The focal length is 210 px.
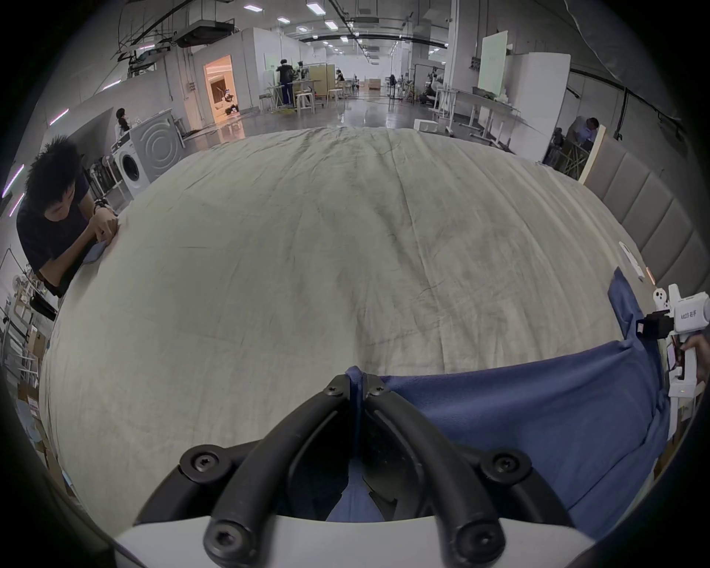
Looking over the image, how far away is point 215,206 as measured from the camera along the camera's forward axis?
0.297m

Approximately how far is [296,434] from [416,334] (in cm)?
13.4

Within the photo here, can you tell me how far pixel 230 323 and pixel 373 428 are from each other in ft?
0.525

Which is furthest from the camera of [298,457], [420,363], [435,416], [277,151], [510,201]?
[277,151]

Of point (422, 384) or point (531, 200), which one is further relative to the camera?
point (531, 200)

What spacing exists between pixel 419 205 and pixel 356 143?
12.48 inches

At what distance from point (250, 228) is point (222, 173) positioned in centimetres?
29.6

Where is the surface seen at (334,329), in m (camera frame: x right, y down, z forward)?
(-0.017, 0.037, 0.173)

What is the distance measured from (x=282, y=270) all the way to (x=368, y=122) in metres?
3.418

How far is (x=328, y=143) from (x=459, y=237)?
431mm

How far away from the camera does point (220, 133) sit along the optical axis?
10.371 feet

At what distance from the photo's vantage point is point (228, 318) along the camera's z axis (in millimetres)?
177

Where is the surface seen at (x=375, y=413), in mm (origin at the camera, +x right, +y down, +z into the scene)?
(8, 53, 76)

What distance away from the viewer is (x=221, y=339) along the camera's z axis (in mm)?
164

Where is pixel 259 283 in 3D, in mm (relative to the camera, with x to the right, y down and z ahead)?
(-98, -1, 201)

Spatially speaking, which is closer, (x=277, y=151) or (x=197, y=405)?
(x=197, y=405)

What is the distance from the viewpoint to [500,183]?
1.200ft

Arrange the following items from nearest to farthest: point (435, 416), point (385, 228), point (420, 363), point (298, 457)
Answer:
point (298, 457) < point (435, 416) < point (420, 363) < point (385, 228)

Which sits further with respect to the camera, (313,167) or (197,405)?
(313,167)

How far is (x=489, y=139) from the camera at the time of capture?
2.391 metres

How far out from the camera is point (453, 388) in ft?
0.404

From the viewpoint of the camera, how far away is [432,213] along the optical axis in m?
0.273

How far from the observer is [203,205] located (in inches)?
11.96
